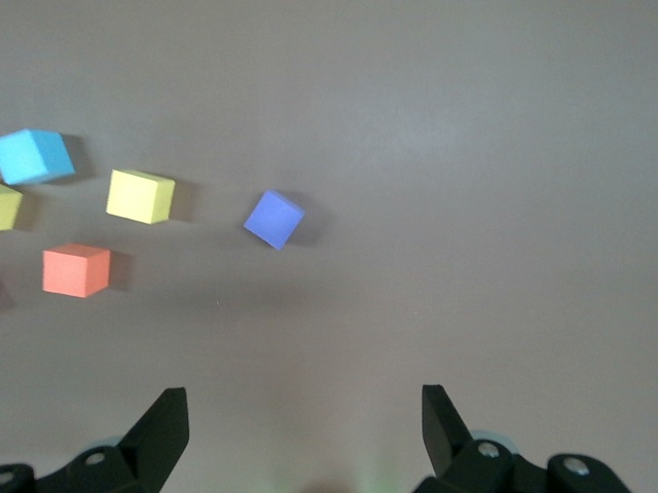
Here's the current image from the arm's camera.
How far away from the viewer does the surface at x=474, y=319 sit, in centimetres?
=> 62.6 centimetres
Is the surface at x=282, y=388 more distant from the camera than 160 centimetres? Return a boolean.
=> False
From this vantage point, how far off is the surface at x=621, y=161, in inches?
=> 22.6 inches
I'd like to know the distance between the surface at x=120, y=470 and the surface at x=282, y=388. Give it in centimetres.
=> 58.5 centimetres
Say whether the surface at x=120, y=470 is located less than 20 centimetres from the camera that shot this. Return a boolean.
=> True
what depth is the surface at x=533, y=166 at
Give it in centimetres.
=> 57.9 centimetres
